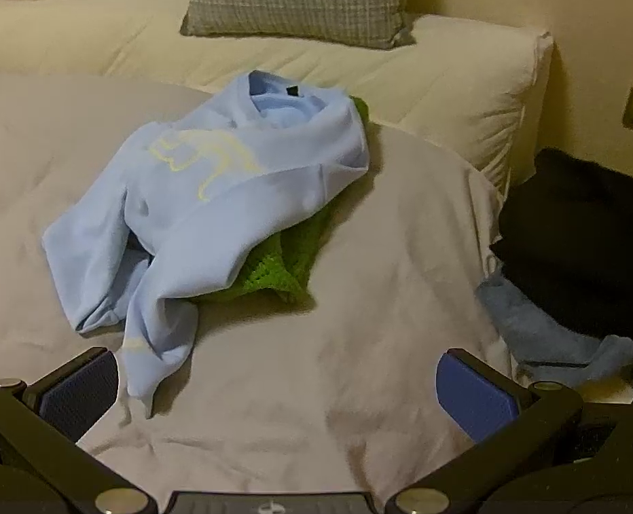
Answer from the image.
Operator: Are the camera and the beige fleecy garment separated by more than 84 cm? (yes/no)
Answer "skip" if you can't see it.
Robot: skip
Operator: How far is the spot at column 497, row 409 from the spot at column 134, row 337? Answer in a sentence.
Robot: The spot at column 497, row 409 and the spot at column 134, row 337 are 49.6 cm apart.
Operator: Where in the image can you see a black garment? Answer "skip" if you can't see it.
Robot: column 610, row 254
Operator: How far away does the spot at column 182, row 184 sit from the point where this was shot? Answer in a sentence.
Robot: Seen from the camera, the spot at column 182, row 184 lies at a depth of 56.2 cm.
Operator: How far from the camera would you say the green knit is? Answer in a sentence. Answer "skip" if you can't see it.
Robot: The estimated depth of the green knit from the camera is 52.5 cm.
